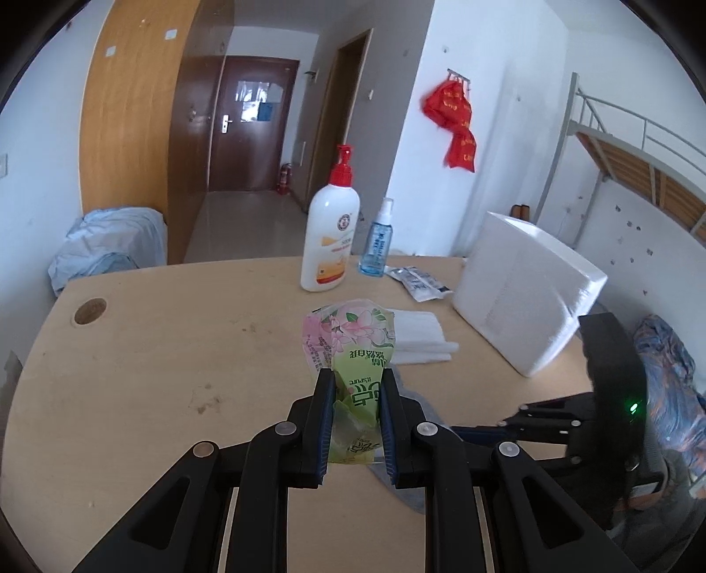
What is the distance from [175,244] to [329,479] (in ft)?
5.647

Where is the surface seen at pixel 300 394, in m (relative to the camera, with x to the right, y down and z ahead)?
(-0.050, 0.080, 0.236)

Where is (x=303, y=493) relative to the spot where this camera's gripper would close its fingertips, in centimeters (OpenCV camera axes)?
(-3.7, 10.2, 3.1)

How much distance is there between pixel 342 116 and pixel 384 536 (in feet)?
9.386

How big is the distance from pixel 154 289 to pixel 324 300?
9.69 inches

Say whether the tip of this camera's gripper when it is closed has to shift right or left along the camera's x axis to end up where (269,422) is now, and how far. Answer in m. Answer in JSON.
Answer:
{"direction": "left", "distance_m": 0.071}

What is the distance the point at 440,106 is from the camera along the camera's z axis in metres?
1.157

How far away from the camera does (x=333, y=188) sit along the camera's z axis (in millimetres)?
301

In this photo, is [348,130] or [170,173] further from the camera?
[348,130]

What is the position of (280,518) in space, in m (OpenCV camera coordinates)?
(-0.018, 0.050, 0.048)

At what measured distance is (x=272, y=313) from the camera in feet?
1.045

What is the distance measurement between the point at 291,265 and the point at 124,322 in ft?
0.878

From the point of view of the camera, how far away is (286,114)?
2.952 meters

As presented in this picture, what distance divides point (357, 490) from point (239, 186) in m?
4.001

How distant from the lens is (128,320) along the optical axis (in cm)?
24.7

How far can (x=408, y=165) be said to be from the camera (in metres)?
1.453

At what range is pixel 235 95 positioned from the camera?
249.2 centimetres

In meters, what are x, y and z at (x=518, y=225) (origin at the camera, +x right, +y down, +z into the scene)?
(0.256, -0.128, 0.355)

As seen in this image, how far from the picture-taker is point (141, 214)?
0.974 m

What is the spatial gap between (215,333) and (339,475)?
19.7 centimetres

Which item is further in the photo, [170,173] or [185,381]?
[170,173]

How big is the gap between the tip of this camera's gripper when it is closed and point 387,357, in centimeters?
2.0

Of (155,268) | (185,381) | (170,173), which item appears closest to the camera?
(185,381)

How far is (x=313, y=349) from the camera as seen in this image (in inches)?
5.29

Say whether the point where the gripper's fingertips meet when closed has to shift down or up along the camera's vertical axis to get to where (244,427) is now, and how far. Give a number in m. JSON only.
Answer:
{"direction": "down", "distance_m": 0.065}

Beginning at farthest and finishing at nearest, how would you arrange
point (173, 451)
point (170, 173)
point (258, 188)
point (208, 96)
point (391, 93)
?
1. point (258, 188)
2. point (208, 96)
3. point (391, 93)
4. point (170, 173)
5. point (173, 451)
